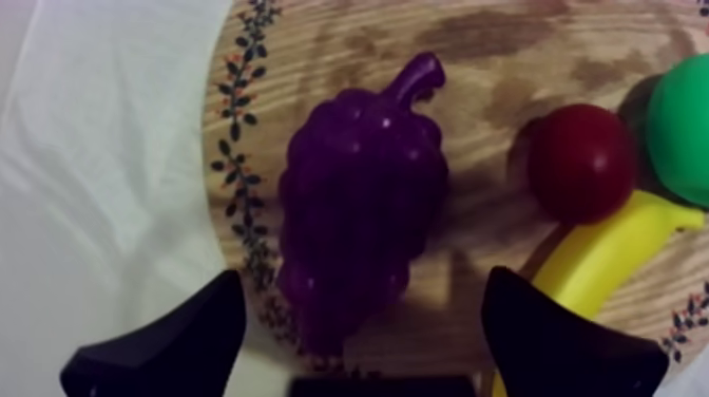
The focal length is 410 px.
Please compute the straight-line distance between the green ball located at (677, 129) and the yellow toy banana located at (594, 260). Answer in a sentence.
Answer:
The yellow toy banana located at (594, 260) lies at a distance from the green ball located at (677, 129) of about 66mm.
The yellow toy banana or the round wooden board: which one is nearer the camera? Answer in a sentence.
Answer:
Of the yellow toy banana and the round wooden board, the one in front from the camera's view is the yellow toy banana.
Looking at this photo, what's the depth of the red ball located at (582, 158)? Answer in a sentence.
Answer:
In this image, the depth of the red ball located at (582, 158) is roughly 136mm.
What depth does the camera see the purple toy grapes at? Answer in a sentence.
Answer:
The camera sees the purple toy grapes at a depth of 150mm.
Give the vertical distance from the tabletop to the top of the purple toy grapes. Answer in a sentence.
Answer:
The top of the purple toy grapes is 55mm above the tabletop.
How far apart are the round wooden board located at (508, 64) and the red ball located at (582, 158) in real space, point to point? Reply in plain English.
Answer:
Straight-line distance, the round wooden board located at (508, 64) to the red ball located at (582, 158): 68mm.
